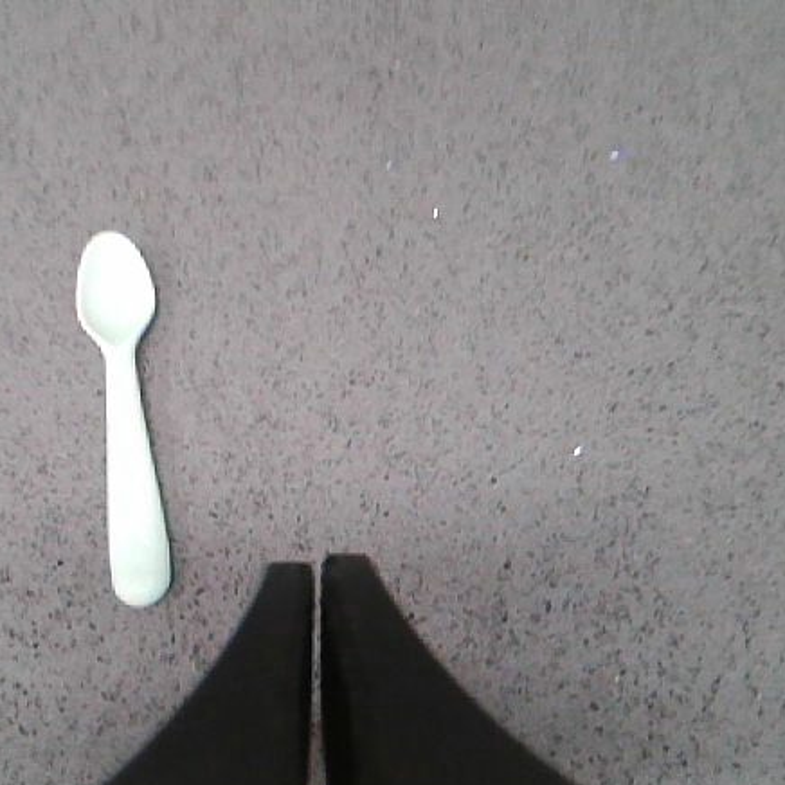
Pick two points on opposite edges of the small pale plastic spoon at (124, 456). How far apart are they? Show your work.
True span ≈ 15.8 cm
Edges: (111, 232), (133, 606)
Span in the image = √((133 - 111)² + (606 - 232)²) = 375 px
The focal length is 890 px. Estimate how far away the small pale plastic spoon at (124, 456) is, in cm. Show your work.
Depth = focal length · true span / span in the image = 890 · 15.8 / 375 = 37.5 cm
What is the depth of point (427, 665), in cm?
9.0
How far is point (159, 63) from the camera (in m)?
0.437
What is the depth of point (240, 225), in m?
0.397
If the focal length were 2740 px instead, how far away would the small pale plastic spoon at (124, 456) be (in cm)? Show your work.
Depth = focal length · true span / span in the image = 2740 · 15.8 / 375 = 115.4 cm
